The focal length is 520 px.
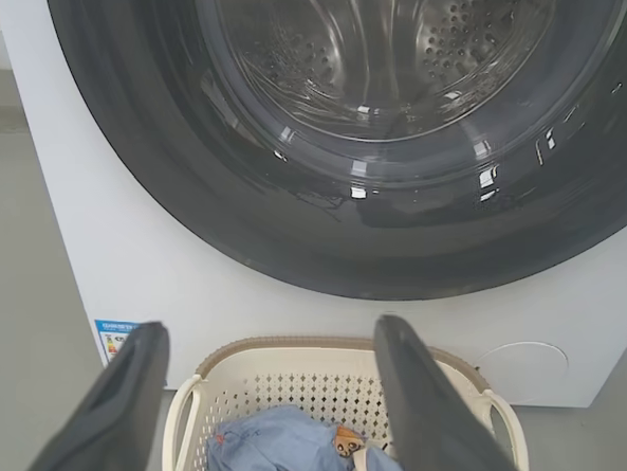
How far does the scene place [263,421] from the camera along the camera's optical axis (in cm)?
51.5

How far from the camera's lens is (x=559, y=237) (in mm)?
426

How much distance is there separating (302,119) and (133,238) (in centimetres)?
19.0

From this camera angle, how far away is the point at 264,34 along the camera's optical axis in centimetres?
41.5

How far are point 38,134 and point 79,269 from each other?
143 millimetres

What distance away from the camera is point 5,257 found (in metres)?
0.82

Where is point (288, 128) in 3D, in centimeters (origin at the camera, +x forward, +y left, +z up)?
(44.4, 2.2, 8.9)

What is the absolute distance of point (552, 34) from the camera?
40.4 cm

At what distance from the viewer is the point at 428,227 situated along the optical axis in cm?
43.7

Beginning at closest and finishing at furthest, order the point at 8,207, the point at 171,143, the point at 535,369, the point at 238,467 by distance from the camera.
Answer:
the point at 171,143 → the point at 238,467 → the point at 535,369 → the point at 8,207

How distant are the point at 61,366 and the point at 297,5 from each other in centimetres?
51.9

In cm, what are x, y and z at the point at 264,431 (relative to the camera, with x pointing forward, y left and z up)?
(50.6, 4.8, -19.0)

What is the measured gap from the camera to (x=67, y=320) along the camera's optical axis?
713mm

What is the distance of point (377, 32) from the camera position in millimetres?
430

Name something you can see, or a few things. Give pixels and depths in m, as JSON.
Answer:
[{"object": "machine", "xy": [139, 253], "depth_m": 0.490}, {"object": "door", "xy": [139, 137], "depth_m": 0.387}]

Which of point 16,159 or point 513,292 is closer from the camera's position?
point 513,292

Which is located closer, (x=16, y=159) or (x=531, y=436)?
(x=531, y=436)

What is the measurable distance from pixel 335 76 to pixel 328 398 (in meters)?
0.34
